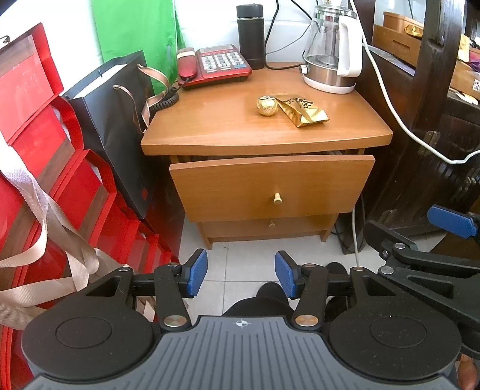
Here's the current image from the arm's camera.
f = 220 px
I need the width of the foil-wrapped gold ball. Use metres. No need to be exact.
0.03
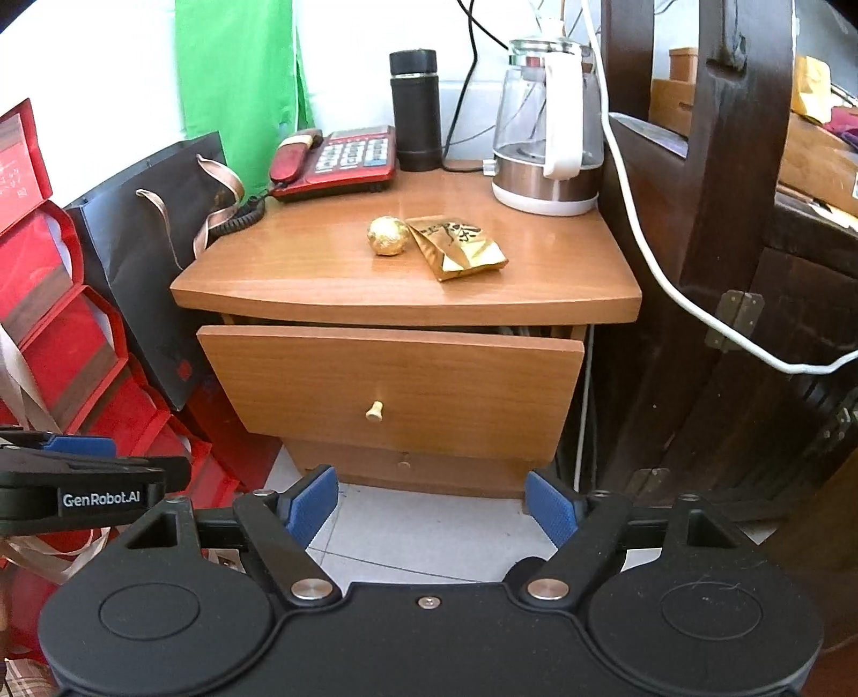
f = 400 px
I need the width of the gold foil ball. Use metres. No need to be exact.
0.04
